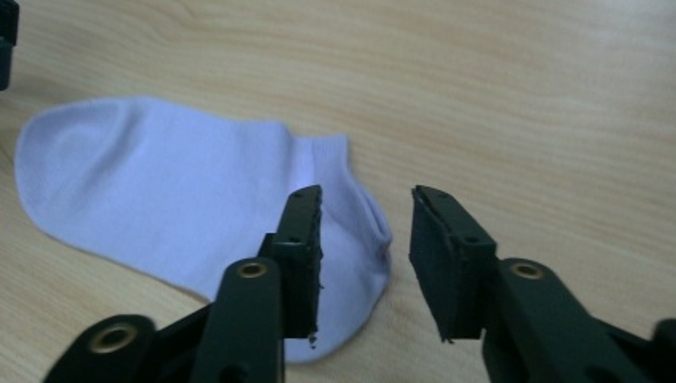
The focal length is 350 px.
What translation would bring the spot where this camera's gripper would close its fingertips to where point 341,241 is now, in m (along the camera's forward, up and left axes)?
(0.030, -0.014, 0.007)

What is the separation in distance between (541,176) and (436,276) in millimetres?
104

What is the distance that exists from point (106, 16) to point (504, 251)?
0.893ft

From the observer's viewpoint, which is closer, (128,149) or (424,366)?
(424,366)

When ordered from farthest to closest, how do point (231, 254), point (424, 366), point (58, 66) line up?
point (58, 66)
point (231, 254)
point (424, 366)

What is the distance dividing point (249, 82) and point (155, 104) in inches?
1.99

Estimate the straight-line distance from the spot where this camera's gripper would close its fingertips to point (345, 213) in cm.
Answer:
3.6

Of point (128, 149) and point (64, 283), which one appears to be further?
point (128, 149)

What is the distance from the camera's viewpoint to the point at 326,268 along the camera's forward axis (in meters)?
0.136

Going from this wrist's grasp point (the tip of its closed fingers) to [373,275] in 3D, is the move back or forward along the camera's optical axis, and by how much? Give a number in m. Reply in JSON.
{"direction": "forward", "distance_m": 0.022}

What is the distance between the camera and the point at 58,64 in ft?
0.671

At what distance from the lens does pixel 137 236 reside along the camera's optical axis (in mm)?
147

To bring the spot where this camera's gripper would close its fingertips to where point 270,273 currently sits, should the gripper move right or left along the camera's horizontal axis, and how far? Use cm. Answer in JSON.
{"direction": "left", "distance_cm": 2.2}

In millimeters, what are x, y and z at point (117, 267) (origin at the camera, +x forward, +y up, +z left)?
(142, -31, 91)

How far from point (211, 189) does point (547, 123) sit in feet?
0.537

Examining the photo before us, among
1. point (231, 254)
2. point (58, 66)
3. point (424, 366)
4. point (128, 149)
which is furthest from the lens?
point (58, 66)

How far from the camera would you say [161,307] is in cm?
13.4

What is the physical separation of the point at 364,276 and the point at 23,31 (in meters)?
0.266

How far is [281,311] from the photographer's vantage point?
2.41 inches

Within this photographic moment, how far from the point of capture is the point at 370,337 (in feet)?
0.412

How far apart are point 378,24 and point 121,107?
15.0 centimetres

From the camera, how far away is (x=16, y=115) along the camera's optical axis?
18.6 cm

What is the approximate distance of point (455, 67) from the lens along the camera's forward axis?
0.619 ft

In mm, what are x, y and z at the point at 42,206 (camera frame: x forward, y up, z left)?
(156, -7, 134)

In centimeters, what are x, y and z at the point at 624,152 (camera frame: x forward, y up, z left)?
(15.9, 1.8, -13.3)

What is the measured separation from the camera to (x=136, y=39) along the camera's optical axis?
0.213 meters

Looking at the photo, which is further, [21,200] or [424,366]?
[21,200]
